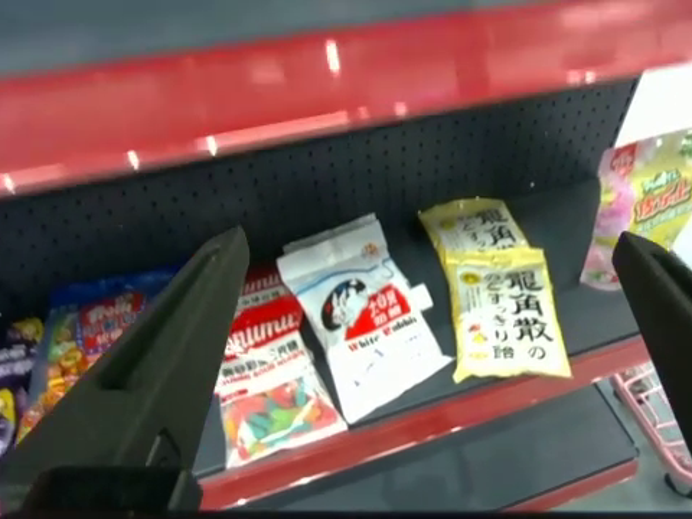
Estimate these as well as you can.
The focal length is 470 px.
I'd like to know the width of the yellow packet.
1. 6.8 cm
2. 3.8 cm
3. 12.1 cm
3.
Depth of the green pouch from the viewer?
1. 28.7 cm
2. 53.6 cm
2.
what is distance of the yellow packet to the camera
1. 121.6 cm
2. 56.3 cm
2.
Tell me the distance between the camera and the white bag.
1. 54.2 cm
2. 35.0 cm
1.
